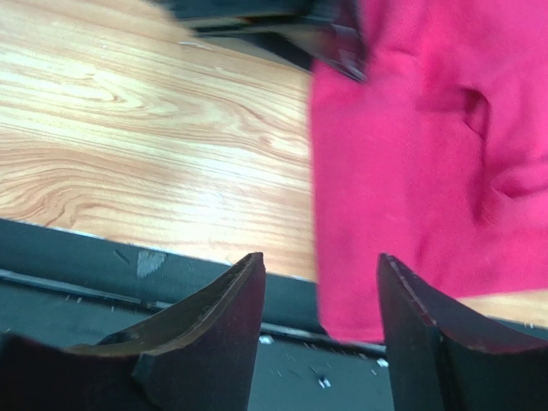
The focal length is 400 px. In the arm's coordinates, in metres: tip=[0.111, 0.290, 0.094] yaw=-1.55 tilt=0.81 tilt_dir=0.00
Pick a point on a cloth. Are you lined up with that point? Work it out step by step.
Cloth: pixel (517, 154)
Where the gripper would land if lowered vertically: (320, 240)
Offset right in the picture ~ 0.111 m
Offset up in the picture ~ 0.048 m
Picture right, in the arm's axes = (cos(yaw), sin(yaw)) = (cos(-1.55), sin(-1.55)) = (0.021, -1.000)
Picture up, in the arm's axes = (-sin(yaw), cos(yaw)) = (1.000, 0.021)
Move = offset right * picture right + offset up * picture up = 0.111 * (0.021, -1.000) + 0.048 * (1.000, 0.021) = (0.050, -0.110) m
New position = tip + move = (0.111, 0.290) + (0.050, -0.110) = (0.161, 0.180) m
Length of the move = sqrt(0.050**2 + (-0.110)**2) = 0.121 m
Lined up (within 0.02 m)? 0.121 >= 0.02, so no
